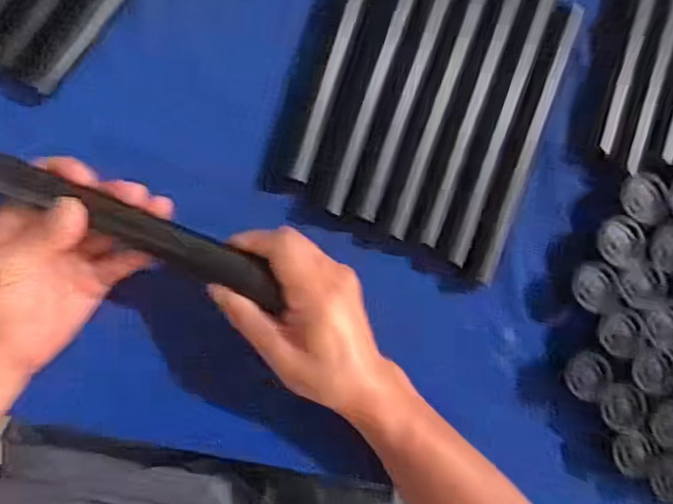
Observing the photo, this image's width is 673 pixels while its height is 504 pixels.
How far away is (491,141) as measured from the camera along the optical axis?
42.7 centimetres

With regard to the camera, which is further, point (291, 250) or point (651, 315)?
point (651, 315)

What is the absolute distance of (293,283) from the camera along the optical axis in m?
0.332

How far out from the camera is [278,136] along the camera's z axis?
417 millimetres

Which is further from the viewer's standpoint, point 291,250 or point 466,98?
point 466,98

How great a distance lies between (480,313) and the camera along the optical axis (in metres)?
0.436

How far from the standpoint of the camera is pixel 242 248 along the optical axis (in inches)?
13.83

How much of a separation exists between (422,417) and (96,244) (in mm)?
249

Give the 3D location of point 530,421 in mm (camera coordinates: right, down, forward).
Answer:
(157, 138, 451)

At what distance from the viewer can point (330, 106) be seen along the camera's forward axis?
41.7 centimetres

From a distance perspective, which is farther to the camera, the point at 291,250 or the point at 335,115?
the point at 335,115

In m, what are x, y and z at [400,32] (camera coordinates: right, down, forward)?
(0.046, -0.160, 0.423)

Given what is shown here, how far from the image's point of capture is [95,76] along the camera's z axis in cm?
40.3

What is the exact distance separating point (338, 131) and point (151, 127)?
0.137 metres

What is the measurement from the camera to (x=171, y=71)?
1.360 ft

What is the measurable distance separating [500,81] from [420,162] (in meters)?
0.087

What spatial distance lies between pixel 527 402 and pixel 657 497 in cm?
12.1

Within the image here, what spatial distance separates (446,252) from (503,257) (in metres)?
0.048

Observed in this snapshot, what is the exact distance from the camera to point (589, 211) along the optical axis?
1.423 ft

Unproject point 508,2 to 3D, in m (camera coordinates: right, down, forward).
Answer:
(0.128, -0.186, 0.435)

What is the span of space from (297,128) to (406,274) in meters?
0.138
